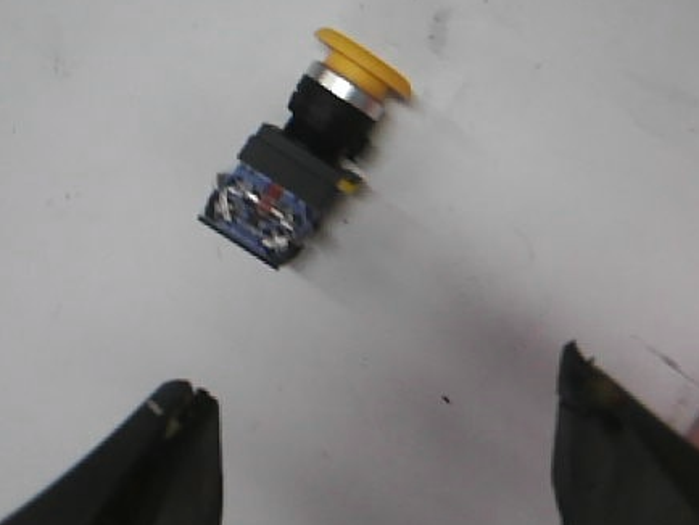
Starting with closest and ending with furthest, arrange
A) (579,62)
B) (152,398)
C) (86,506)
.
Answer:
(86,506) < (152,398) < (579,62)

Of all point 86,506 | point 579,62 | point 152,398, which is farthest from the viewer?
point 579,62

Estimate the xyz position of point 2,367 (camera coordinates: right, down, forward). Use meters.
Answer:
(-0.125, 0.038, 0.294)

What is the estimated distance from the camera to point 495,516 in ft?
0.971

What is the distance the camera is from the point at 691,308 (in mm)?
287

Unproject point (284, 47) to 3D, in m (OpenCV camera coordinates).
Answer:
(-0.023, -0.077, 0.282)

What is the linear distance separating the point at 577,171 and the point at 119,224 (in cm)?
16.6

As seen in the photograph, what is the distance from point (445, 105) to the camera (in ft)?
0.927

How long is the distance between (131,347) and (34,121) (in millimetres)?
88

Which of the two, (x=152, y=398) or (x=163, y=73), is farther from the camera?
(x=163, y=73)

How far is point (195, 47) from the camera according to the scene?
11.09 inches

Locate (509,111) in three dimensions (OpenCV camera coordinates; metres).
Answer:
(0.058, -0.054, 0.282)

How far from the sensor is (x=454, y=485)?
29.5 centimetres

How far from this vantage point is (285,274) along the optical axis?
0.289 meters

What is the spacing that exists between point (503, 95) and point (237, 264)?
114 mm

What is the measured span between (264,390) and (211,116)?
0.332ft

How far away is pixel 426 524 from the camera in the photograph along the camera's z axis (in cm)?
29.7

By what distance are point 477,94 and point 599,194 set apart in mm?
57

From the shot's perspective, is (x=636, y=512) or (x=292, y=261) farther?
(x=292, y=261)

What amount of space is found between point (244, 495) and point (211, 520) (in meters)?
0.191

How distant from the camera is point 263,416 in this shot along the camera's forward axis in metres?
0.294

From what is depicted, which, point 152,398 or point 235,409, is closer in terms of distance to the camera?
point 152,398

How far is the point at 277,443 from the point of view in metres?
0.295
